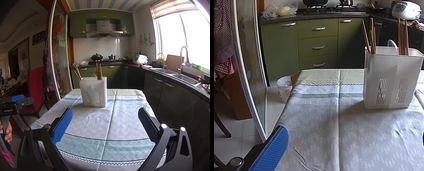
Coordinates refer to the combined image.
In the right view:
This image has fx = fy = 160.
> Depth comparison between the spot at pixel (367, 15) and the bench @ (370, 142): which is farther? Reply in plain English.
Farther: the spot at pixel (367, 15)
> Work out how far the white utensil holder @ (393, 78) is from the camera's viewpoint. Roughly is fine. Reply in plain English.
That's 363 mm.
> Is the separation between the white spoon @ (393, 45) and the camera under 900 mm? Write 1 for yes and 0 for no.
1
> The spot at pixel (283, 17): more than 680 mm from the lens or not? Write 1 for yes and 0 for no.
1
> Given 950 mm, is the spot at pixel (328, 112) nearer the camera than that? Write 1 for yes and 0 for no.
1
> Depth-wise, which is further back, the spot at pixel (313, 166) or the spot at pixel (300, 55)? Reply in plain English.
The farther one is the spot at pixel (300, 55).
